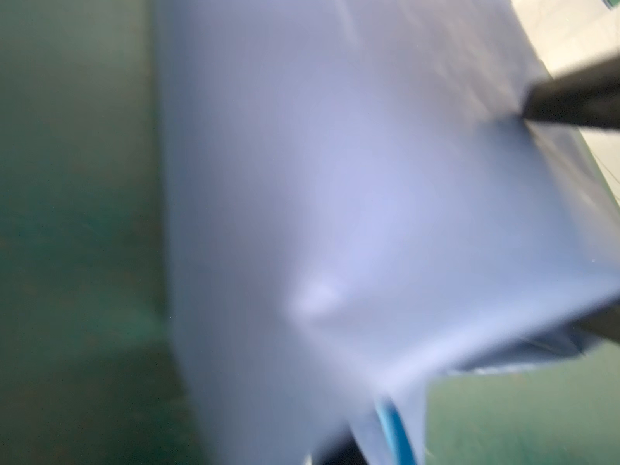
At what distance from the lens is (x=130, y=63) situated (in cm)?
10.2

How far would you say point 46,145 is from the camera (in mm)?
82

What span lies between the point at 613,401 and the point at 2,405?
362 millimetres

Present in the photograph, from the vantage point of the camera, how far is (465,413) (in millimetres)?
137

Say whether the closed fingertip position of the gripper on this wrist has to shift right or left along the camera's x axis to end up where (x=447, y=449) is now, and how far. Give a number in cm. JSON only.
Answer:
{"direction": "right", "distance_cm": 6.6}

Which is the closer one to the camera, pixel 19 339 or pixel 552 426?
pixel 19 339

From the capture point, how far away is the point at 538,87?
6.9 cm

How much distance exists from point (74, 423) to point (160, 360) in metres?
0.022

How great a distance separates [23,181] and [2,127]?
1.8 cm

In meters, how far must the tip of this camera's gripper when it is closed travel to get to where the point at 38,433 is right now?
0.073

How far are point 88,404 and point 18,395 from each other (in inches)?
0.61

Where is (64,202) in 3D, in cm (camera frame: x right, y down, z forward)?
(-7.7, -0.9, 8.1)

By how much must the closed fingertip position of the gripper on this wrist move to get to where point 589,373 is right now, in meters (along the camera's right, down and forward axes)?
(0.220, 0.055, 0.114)

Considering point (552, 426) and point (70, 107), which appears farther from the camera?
point (552, 426)

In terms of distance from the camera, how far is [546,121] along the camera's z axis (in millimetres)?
70

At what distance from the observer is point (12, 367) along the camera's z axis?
6.7 cm

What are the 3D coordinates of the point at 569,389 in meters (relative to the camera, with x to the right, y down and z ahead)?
(0.184, 0.104, 0.190)

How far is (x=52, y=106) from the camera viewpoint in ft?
0.280

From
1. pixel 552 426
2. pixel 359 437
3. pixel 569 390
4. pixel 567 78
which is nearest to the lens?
pixel 567 78

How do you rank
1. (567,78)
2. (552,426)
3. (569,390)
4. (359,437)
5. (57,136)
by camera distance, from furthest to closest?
(569,390)
(552,426)
(359,437)
(57,136)
(567,78)

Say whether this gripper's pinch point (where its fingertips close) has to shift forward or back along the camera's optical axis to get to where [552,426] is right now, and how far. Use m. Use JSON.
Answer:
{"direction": "forward", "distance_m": 0.072}

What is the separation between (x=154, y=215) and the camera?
92mm

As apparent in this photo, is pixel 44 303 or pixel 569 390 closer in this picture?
pixel 44 303

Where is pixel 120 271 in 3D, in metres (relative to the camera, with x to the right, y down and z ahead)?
(-0.061, 0.012, 0.083)

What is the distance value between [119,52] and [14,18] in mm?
30

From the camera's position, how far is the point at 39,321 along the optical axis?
0.071m
